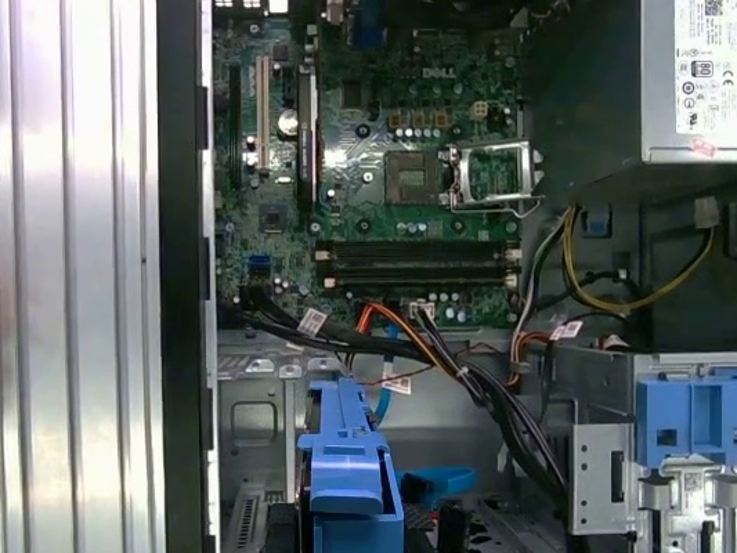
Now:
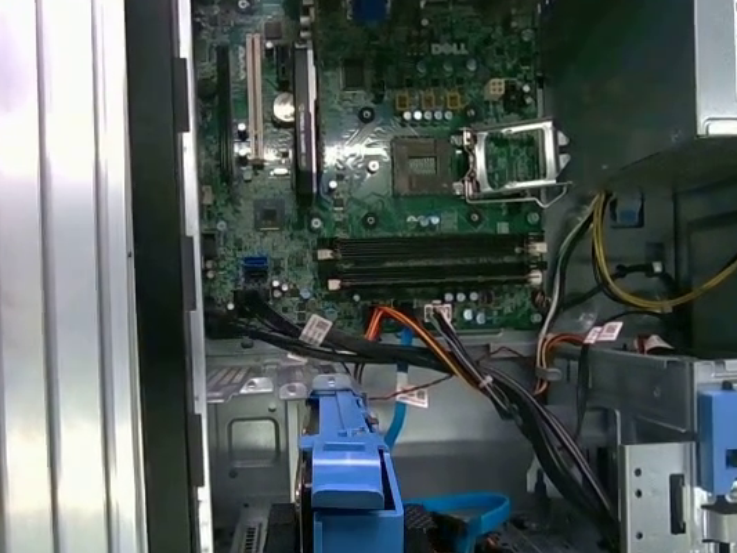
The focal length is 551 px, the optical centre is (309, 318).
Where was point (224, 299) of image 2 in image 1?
[231, 293]
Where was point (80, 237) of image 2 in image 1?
[101, 236]
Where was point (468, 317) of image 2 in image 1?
[450, 315]
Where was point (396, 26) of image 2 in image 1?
[391, 52]
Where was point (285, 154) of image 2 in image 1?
[288, 164]
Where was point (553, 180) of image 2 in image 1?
[528, 194]
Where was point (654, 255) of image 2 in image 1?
[620, 263]
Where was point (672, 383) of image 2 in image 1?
[618, 374]
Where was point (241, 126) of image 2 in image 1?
[249, 138]
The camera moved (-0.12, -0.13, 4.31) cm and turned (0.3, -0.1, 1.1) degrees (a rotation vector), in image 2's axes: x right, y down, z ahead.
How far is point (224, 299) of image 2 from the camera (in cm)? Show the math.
Same point in image 1: (231, 293)
Lens distortion: small
Without the rotation = (231, 293) rotated by (-0.3, 0.1, -1.1) degrees = (232, 297)
Shift in x = 232 - 224 = 8 px, too small to triangulate
Depth by eye ≈ 38.3 cm
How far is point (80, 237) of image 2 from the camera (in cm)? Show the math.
Same point in image 1: (101, 236)
Lens distortion: small
Without the rotation = (101, 236) rotated by (-0.3, 0.1, -1.1) degrees = (101, 243)
Shift in x = 101 - 80 = 21 px
Pixels from centre = 101 - 309 = -208 px
Depth = (focal length × move right - pixels from centre × move ahead) / shift = (551 × (-0.12) - (-208) × 4.31) / 21 = (-66.12 - (-896.48)) / 21 = 830.36 / 21 = 39.5 cm
